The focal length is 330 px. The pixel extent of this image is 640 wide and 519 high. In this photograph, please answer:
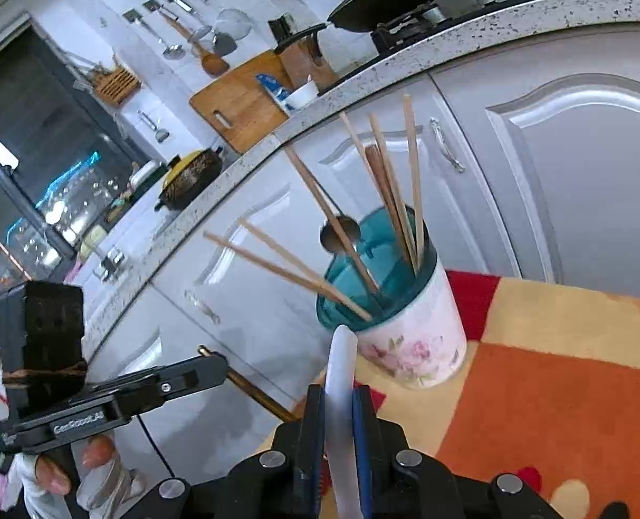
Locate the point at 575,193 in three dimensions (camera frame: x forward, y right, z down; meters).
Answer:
(0.383, 0.388, -0.123)

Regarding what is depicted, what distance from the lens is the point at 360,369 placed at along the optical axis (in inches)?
14.47

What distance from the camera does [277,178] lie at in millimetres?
795

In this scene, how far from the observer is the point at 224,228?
0.728 m

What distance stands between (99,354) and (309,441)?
2.286 ft

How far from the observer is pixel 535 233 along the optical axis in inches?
19.69

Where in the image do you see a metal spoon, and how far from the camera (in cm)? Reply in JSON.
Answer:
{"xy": [329, 239], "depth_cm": 31.2}

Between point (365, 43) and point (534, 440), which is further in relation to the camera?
point (365, 43)

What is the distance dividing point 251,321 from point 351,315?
521 millimetres

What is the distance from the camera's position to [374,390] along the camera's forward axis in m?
0.331

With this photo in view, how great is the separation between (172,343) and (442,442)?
620 mm

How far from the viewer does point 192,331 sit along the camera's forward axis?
693mm

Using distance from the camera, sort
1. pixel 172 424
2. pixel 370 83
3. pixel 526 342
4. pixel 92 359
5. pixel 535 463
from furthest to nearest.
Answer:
1. pixel 172 424
2. pixel 92 359
3. pixel 370 83
4. pixel 526 342
5. pixel 535 463

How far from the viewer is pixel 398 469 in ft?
0.212

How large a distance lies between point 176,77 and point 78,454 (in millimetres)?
1145

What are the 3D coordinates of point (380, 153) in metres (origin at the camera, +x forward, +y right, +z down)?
(0.272, 0.051, -0.095)

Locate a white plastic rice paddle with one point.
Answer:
[347,446]

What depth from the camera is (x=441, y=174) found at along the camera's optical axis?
566 millimetres

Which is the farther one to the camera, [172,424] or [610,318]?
[172,424]
